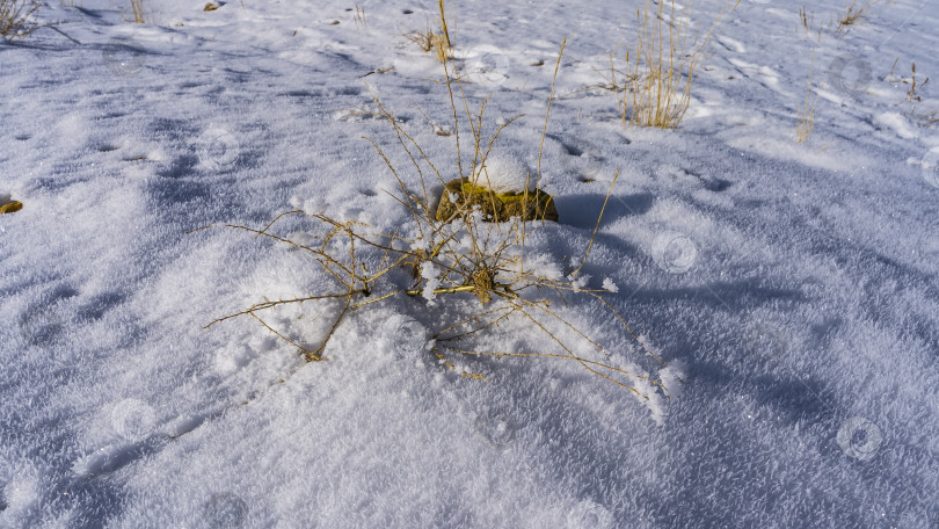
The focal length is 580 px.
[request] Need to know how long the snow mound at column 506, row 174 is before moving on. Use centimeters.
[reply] Somewhere around 8.6 cm.
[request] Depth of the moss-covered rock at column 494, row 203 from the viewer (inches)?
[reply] 33.3 in or so.
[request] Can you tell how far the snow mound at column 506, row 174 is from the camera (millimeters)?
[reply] I'd estimate 885 mm.
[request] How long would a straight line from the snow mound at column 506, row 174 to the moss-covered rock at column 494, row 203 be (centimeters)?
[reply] Straight line: 6.6 cm.
